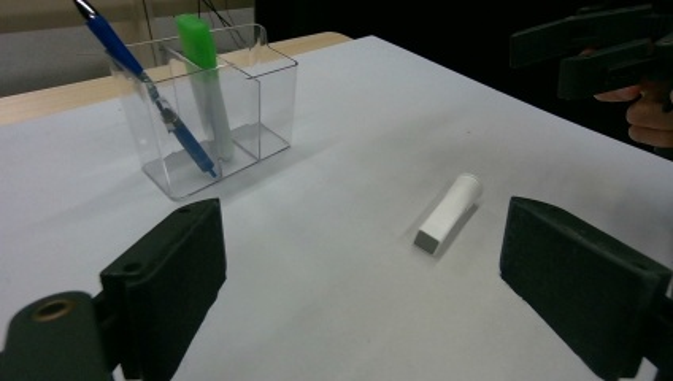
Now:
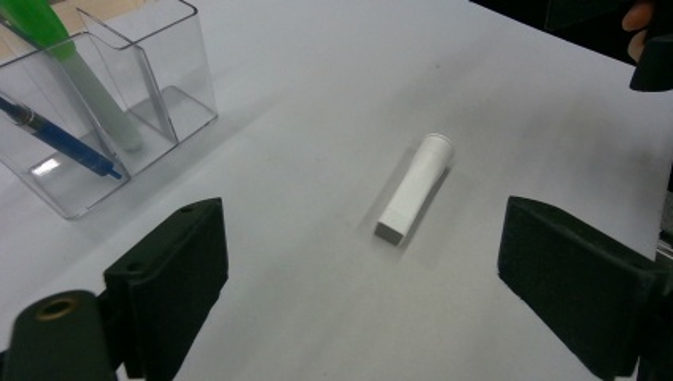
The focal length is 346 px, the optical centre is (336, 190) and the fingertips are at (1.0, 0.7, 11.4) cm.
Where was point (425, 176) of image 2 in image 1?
[457, 203]
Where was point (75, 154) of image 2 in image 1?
[192, 152]
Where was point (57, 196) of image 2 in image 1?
[170, 182]
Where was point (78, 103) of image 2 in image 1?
[207, 115]
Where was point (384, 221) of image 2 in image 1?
[424, 229]
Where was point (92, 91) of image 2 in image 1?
[218, 108]
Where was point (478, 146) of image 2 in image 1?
[503, 192]
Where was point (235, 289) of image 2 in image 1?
[297, 269]
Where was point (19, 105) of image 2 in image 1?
[171, 108]
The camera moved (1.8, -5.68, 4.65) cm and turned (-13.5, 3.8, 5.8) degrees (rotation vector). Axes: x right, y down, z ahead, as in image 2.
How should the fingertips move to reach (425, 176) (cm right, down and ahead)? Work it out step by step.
Match in image 1: (457, 203)
Lens distortion: small
With the camera's turn undone = (457, 203) rotated by (13.5, -3.8, -5.8) degrees = (431, 110)
Shift in y = 110 - 176 = -66 px
Pixels from centre = 110 - 190 = -80 px
Depth = (focal length * move down - pixels from centre * move ahead) / shift = (346 * (-5.68) - (-80) * 4.65) / (-66) = (-1965.28 - (-372)) / (-66) = -1593.28 / (-66) = 24.1 cm
Right of the camera = (x - centre x) * depth / focal length = (425 - 336) * 24.1 / 346 = 6.2 cm
Down from the camera = (y - centre y) * depth / focal length = (176 - 190) * 24.1 / 346 = -1.0 cm
Offset = (right, down, depth) - fingertips = (6.2, -1.0, 24.1) - (1.0, 0.7, 11.4) = (5.2, -1.7, 12.7) cm
Between the fingers? no
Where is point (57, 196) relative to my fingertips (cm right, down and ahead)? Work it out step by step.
Match in image 1: (170, 182)
Lens distortion: small
With the camera's turn undone = (170, 182) rotated by (13.5, -3.8, -5.8) degrees = (131, 116)
Shift in y = 116 - 196 = -80 px
Pixels from centre = 116 - 190 = -74 px
Depth = (focal length * move down - pixels from centre * move ahead) / shift = (346 * (-5.68) - (-74) * 4.65) / (-80) = (-1965.28 - (-344.1)) / (-80) = -1621.18 / (-80) = 20.3 cm
Right of the camera ≈ -16.5 cm
Down from the camera ≈ 0.3 cm
Offset = (right, down, depth) - fingertips = (-16.5, 0.3, 20.3) - (1.0, 0.7, 11.4) = (-17.5, -0.4, 8.9) cm
Between the fingers? no
